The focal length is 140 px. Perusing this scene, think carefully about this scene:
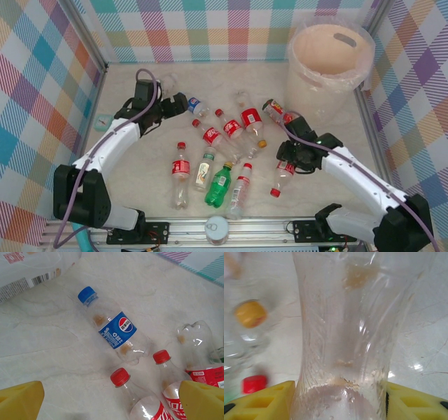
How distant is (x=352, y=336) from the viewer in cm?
15.7

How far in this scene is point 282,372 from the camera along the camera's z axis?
0.658 feet

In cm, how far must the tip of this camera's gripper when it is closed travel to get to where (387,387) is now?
3.3

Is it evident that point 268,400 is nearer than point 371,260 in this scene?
Yes

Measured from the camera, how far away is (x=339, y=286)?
15.6cm

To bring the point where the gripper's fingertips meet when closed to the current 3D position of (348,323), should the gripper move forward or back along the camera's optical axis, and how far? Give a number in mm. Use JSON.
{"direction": "forward", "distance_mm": 63}

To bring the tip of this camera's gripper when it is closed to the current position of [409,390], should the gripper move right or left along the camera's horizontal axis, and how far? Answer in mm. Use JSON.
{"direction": "right", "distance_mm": 39}

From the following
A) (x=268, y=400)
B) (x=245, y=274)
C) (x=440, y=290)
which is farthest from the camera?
(x=245, y=274)

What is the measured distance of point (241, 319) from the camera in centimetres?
14.7

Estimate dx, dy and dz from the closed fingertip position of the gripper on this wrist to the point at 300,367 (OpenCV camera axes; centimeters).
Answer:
(-5.0, 0.9, 10.0)

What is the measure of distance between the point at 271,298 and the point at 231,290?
2.57 inches

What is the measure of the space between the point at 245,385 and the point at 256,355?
0.04 metres

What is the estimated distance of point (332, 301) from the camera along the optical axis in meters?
0.16

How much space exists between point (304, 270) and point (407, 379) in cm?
18.5

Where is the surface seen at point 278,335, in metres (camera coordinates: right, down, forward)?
(-0.079, -0.001, 0.193)

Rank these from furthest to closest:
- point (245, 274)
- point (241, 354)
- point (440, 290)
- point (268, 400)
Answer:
point (241, 354) → point (245, 274) → point (440, 290) → point (268, 400)

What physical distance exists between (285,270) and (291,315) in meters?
0.06

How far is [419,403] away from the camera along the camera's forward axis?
0.227 feet

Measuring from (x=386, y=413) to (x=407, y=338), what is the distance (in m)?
0.11

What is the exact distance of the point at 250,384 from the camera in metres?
0.18

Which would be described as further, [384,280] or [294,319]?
[294,319]

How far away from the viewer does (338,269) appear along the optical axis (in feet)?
0.52

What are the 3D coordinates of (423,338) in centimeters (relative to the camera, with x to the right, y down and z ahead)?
(10.2, 0.2, 15.7)

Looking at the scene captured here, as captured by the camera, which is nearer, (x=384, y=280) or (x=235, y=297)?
(x=384, y=280)

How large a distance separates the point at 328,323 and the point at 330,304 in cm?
2.3

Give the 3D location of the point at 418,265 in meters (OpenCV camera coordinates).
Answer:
(0.091, -0.077, 0.147)

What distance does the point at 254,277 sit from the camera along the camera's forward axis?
0.19m
